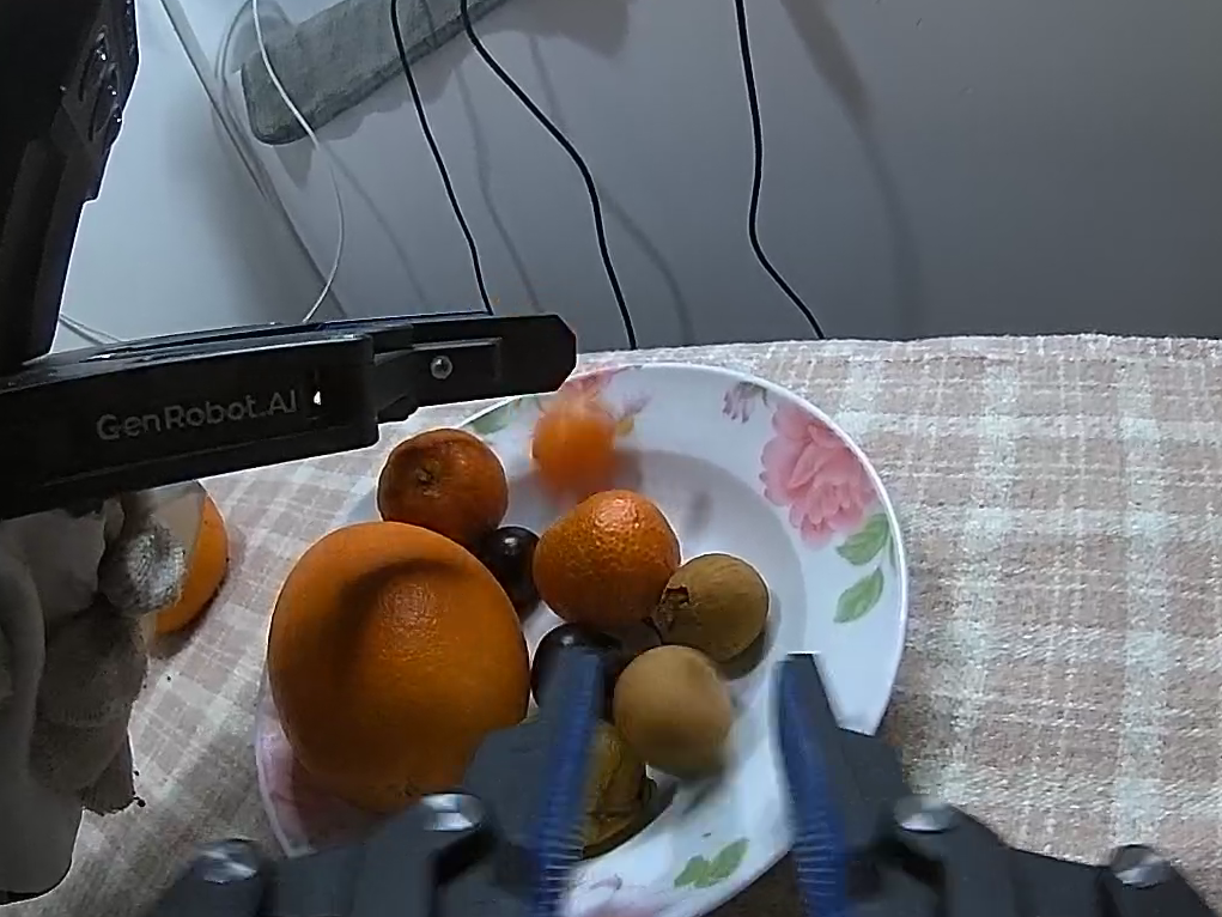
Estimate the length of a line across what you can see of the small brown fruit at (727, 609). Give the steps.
Physical size ≈ 2.5 cm
Endpoints: (665, 586), (764, 624)
Apparent size = sqrt((764 - 665)^2 + (624 - 586)^2) = 106 px
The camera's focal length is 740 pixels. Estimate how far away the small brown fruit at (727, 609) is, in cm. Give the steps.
Distance from the camera = focal length * physical size / apparent size = 740 * 2.5 / 106 = 17.5 cm
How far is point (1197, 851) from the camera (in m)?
0.11
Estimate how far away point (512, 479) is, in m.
0.23
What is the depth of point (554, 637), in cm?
17.3
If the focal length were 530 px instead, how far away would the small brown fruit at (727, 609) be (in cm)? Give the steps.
Distance from the camera = focal length * physical size / apparent size = 530 * 2.5 / 106 = 12.5 cm
